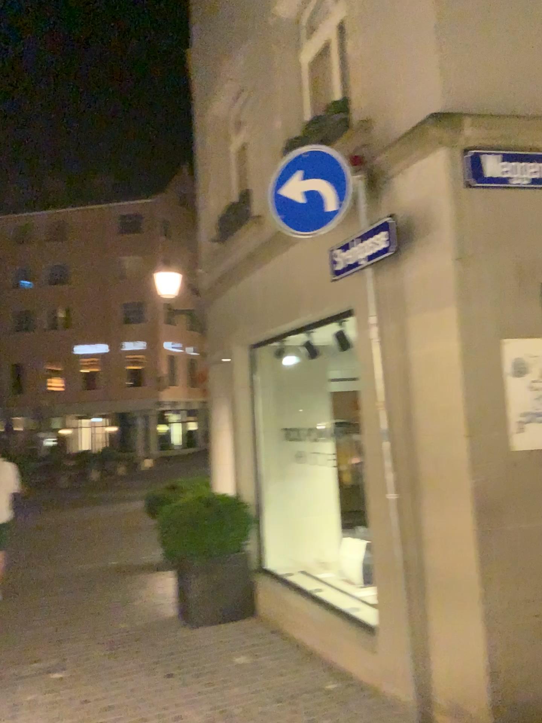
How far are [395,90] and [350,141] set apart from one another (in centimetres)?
51

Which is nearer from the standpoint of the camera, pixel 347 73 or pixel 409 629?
pixel 409 629

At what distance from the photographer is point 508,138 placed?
313 cm

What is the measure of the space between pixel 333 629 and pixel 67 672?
1.95 metres

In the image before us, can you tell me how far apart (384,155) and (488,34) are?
0.88 metres

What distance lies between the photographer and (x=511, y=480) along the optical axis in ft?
9.52

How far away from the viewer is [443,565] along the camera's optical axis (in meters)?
3.25

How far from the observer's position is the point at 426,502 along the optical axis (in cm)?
336

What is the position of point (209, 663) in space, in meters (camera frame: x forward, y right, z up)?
(4.37, -0.44, -2.24)

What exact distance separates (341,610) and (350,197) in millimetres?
2968

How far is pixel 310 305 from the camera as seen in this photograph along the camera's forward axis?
4738 mm

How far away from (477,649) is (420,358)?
1.50 metres

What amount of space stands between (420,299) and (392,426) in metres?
0.72

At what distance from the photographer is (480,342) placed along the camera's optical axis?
3.06 m

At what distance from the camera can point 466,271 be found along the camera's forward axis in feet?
10.2

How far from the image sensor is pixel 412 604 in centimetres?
339

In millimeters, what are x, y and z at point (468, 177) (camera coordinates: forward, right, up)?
(3178, 1047, 925)

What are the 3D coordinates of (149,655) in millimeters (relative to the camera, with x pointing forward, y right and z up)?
(4613, -919, -2304)

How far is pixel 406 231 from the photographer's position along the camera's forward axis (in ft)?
11.0
